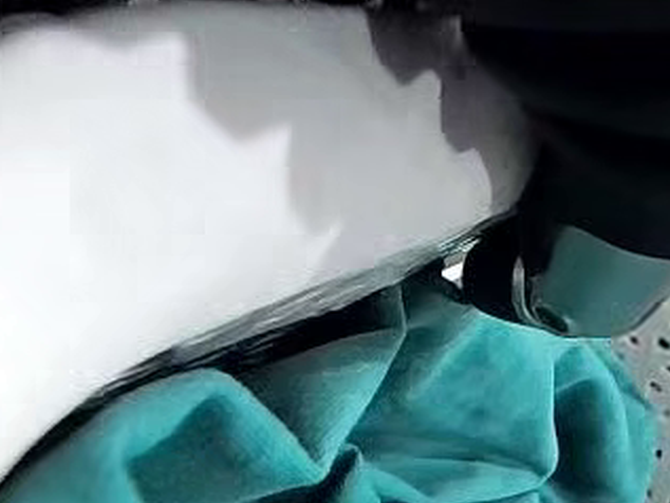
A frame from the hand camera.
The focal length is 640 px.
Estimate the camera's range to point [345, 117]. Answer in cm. roughly 6.4 cm
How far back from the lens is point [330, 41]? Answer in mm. roughly 63 mm
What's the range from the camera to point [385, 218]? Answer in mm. roughly 68 mm
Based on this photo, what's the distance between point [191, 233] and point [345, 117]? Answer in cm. roughly 2.0 cm
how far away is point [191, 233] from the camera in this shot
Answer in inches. roughly 2.2 in
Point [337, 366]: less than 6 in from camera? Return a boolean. true
